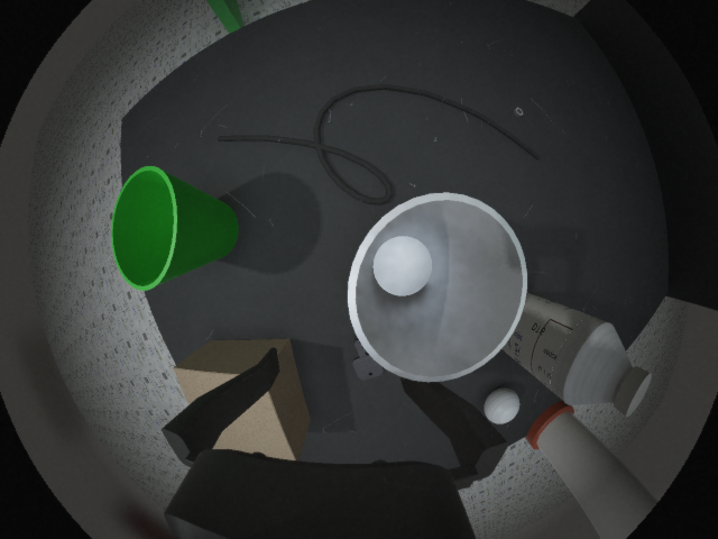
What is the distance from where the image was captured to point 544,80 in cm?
17.2

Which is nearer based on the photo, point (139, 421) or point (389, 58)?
point (389, 58)

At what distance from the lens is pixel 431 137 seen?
0.19 m

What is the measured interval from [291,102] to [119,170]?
60.48 inches

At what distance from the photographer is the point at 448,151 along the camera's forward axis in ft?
0.63

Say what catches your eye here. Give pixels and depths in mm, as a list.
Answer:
- box (270, 414): 150 mm
- key (366, 364): 213 mm
- cup (436, 288): 181 mm
- bottle (576, 356): 98 mm
- ball (502, 405): 187 mm

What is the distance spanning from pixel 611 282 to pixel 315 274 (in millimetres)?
415

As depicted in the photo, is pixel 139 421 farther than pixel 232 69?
Yes

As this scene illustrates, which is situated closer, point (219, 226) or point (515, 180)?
point (219, 226)

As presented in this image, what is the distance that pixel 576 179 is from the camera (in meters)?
0.19

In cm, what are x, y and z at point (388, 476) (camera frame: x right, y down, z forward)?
(0.7, 4.8, 4.0)

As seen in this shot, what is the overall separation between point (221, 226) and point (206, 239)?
0.03 m

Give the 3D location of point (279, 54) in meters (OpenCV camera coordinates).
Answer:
(-0.090, -0.243, 0.178)

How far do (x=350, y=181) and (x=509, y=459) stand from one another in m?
1.87

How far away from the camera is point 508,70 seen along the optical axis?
0.17 metres

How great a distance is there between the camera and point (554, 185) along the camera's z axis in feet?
0.63

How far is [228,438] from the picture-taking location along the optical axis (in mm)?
156

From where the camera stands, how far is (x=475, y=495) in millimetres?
1036
